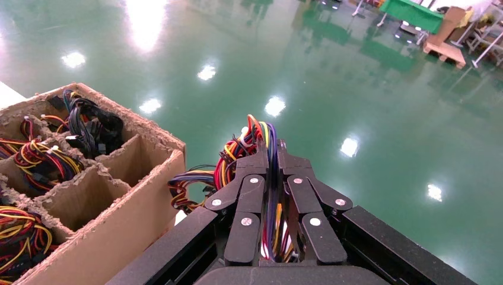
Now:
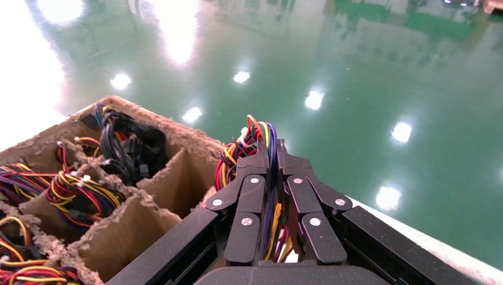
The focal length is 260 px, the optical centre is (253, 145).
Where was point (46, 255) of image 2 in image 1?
[14, 203]
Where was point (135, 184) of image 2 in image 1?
[94, 158]
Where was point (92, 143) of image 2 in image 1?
[56, 121]
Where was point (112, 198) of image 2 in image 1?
[74, 166]
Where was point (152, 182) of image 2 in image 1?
[108, 158]
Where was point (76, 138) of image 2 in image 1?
[43, 115]
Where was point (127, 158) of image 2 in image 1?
[89, 136]
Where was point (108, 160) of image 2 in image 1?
[74, 136]
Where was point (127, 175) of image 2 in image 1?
[89, 150]
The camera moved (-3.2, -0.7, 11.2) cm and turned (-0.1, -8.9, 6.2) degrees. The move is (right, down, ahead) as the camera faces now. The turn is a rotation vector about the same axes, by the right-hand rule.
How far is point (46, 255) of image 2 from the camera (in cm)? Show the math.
Match in image 1: (14, 203)
Lens distortion: small
Corrected for the turn = (14, 203) rotated by (0.1, 8.9, -6.2) degrees = (86, 217)
Disparity in x = 86 − 46 = 40 px
Pixels from centre = 86 − 253 = -167 px
Depth = (focal length × move right − pixels from centre × move ahead) / disparity = (260 × (-3.2) − (-167) × 11.2) / 40 = (-832 − (-1870.4)) / 40 = 1038.4 / 40 = 26.0 cm
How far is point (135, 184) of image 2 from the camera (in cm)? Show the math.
Match in image 1: (94, 158)
Lens distortion: small
Corrected for the turn = (94, 158) rotated by (0.1, 8.9, -6.2) degrees = (147, 170)
Disparity in y = 170 − 184 = -14 px
Pixels from centre = 170 − 145 = 25 px
Depth = (focal length × move down − pixels from centre × move ahead) / disparity = (260 × (-0.7) − 25 × 11.2) / (-14) = (-182 − 280) / (-14) = -462 / (-14) = 33.0 cm
